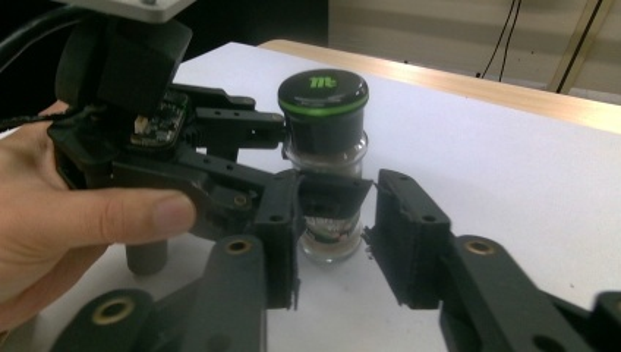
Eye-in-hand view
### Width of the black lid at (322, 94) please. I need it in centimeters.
3.4 centimeters or so.

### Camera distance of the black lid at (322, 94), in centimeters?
13.6 centimeters or so.

